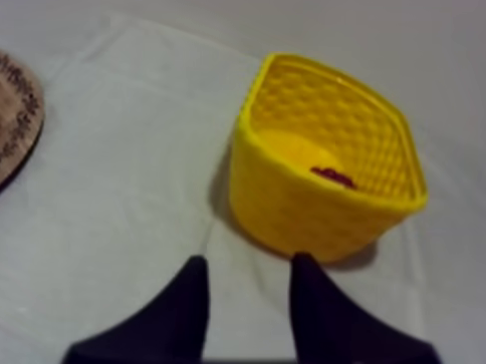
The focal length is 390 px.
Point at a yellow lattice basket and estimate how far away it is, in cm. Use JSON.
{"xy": [316, 122], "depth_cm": 49.1}
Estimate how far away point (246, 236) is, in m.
0.364
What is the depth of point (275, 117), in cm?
48.1
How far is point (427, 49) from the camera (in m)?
0.605
